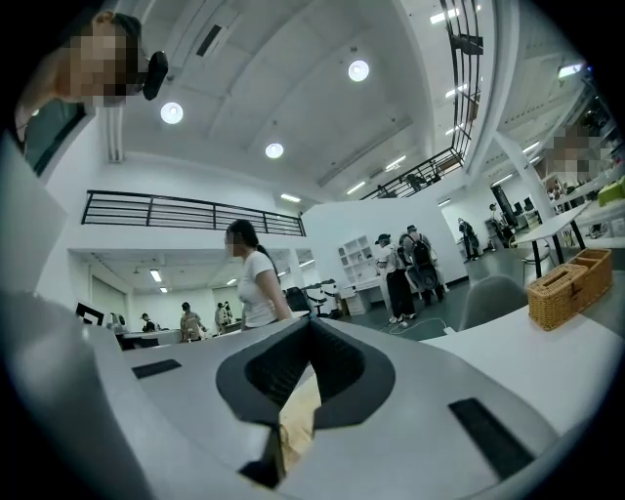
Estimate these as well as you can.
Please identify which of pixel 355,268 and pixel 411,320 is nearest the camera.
pixel 411,320
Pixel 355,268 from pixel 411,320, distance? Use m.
2.08 meters
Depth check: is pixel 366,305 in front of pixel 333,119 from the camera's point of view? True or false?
true
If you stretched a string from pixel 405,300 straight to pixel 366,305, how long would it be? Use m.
1.48 meters
